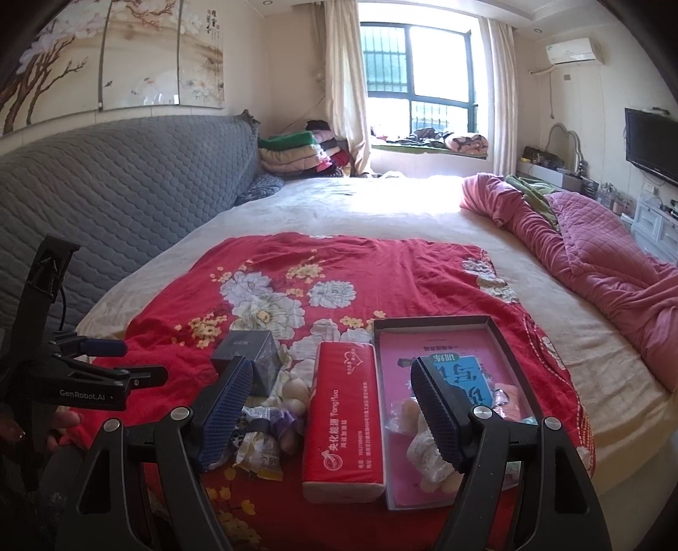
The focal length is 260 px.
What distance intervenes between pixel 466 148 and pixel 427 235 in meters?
2.499

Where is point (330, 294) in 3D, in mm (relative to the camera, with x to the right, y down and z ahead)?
(-7, 10, 567)

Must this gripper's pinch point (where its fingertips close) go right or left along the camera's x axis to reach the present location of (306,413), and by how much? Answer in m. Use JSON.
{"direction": "left", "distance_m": 0.034}

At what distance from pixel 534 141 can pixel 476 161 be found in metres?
0.967

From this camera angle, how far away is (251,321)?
0.494 metres

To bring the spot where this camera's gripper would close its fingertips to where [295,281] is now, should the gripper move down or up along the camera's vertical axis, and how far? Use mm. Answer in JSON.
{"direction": "up", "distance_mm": 58}

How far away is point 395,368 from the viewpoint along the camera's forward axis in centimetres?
37.9

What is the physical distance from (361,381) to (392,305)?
0.270 metres

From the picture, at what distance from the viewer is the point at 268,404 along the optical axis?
0.341 metres

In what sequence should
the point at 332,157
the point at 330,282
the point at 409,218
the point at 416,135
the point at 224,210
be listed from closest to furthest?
the point at 330,282 → the point at 409,218 → the point at 224,210 → the point at 332,157 → the point at 416,135

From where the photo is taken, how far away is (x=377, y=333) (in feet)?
1.410

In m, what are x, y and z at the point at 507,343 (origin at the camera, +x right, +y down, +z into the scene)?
(0.285, 0.087, 0.356)

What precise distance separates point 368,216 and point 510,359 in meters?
0.802

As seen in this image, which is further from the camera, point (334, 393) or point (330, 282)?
point (330, 282)

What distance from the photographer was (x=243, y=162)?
1.486 m

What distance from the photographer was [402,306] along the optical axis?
1.683 ft

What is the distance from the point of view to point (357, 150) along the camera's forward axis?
241.6 cm

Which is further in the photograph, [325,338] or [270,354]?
[325,338]

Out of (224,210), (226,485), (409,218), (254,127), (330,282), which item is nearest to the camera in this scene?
(226,485)

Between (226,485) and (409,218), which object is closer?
(226,485)

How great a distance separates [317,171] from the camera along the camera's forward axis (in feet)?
6.162

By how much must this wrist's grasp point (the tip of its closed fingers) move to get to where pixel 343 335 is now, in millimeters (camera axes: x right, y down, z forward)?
(16, 41, 314)

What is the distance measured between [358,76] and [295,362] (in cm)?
284.1

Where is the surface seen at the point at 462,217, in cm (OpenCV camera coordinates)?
(54.8, -31.3, 99.6)

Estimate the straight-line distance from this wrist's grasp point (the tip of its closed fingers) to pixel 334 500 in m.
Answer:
0.196

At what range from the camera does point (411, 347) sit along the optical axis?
1.346 ft

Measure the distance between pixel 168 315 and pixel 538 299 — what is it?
2.862 feet
